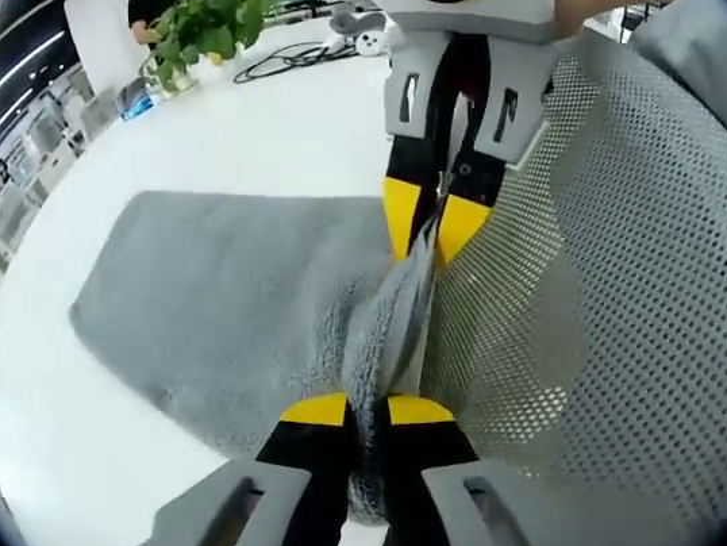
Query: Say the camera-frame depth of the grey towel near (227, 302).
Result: Roughly 7 inches.
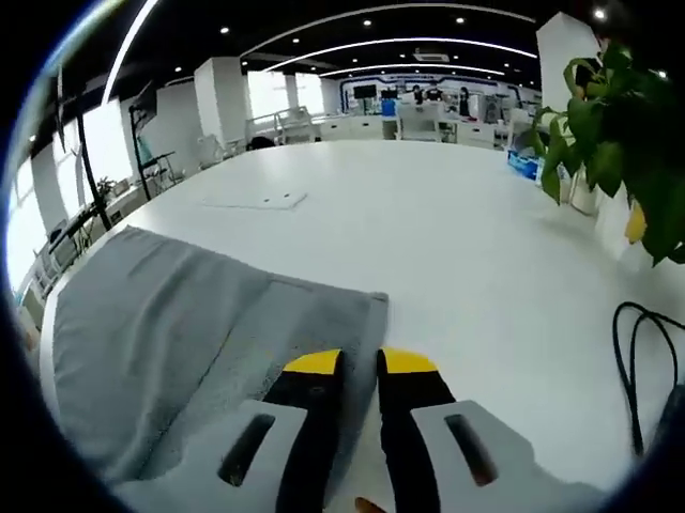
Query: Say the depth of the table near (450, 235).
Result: Roughly 9 inches.
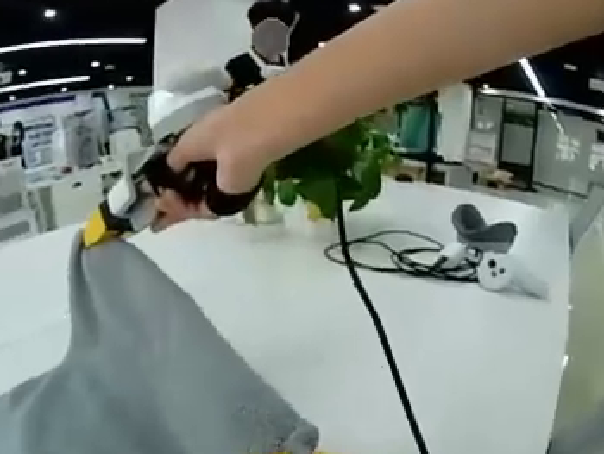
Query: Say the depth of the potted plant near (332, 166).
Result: Roughly 28 inches.
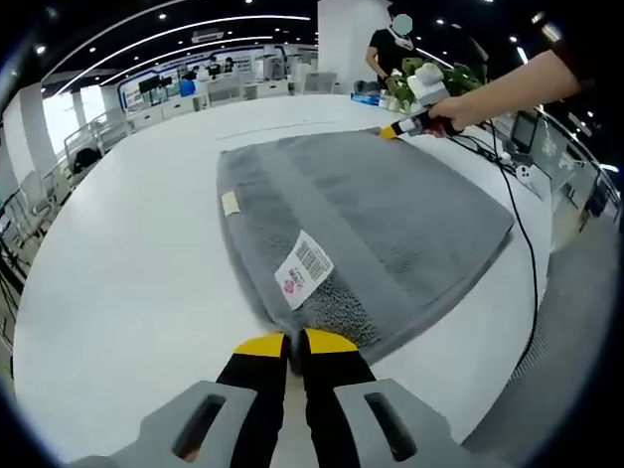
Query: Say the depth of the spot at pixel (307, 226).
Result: Roughly 7 inches.
